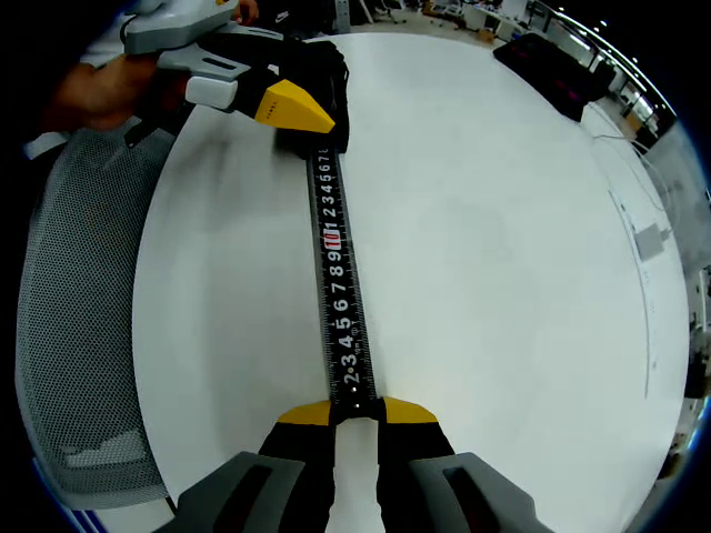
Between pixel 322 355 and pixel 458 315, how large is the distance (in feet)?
0.277

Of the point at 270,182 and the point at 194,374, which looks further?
the point at 270,182

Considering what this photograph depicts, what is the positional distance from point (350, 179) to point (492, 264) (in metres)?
0.116

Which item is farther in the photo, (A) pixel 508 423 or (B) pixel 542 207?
(B) pixel 542 207

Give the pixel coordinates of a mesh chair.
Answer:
[78, 334]

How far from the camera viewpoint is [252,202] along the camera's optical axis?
0.519 ft

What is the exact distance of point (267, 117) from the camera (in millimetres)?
110

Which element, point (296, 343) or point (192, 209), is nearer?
point (296, 343)

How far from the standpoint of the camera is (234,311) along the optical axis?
13.9 centimetres

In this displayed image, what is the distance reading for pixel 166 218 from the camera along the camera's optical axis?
16.3cm

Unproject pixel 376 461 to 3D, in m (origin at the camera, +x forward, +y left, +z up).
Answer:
(0.114, -0.011, -0.109)

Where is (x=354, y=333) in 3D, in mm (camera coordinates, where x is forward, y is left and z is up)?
(117, 2, -26)

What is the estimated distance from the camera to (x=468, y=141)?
166mm

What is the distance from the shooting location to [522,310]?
0.432 ft

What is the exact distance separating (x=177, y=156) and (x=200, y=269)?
17.5 centimetres

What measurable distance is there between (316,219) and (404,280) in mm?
64

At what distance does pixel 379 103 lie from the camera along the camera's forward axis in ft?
0.589

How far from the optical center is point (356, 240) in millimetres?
146
